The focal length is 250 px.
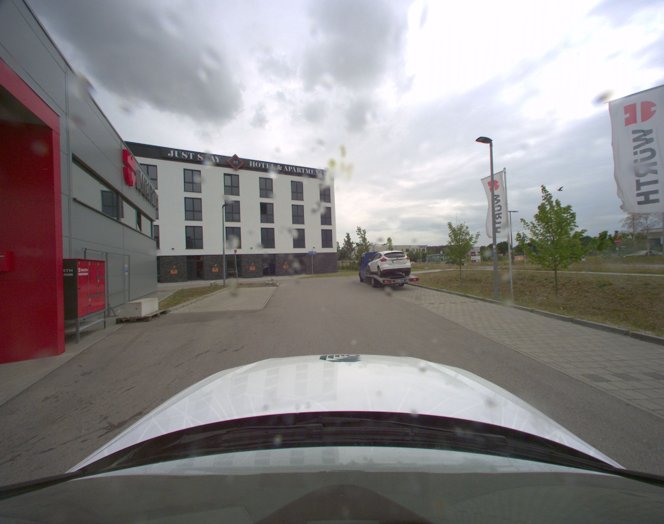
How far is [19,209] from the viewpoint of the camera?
13.9ft

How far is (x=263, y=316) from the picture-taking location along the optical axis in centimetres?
727

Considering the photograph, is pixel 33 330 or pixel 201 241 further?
pixel 201 241

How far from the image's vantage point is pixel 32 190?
431cm

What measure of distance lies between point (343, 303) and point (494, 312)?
4.82 metres

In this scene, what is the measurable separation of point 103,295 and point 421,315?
26.9ft

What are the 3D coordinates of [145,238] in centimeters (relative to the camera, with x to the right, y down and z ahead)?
(-991, -113, 1285)

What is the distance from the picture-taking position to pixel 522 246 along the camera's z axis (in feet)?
37.7

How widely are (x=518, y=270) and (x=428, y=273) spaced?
6841 mm

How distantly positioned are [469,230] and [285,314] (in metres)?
14.4

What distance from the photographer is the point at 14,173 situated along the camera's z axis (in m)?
4.20

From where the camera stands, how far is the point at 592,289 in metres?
11.8

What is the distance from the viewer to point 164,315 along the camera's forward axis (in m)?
7.86

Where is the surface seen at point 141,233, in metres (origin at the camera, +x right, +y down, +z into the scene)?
(-9.62, -1.29, 12.23)

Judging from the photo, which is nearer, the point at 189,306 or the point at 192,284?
the point at 189,306

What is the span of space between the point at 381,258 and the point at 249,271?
20996mm

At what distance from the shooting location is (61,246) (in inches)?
177

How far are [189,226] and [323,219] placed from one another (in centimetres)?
1665

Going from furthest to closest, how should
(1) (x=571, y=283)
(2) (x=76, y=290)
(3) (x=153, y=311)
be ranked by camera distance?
(1) (x=571, y=283) > (3) (x=153, y=311) > (2) (x=76, y=290)

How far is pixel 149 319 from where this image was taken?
7.01m

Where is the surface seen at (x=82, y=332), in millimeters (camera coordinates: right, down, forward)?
(-5591, 1572, 5465)

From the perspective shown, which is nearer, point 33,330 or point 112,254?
point 33,330

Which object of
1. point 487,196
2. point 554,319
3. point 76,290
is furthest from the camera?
point 487,196
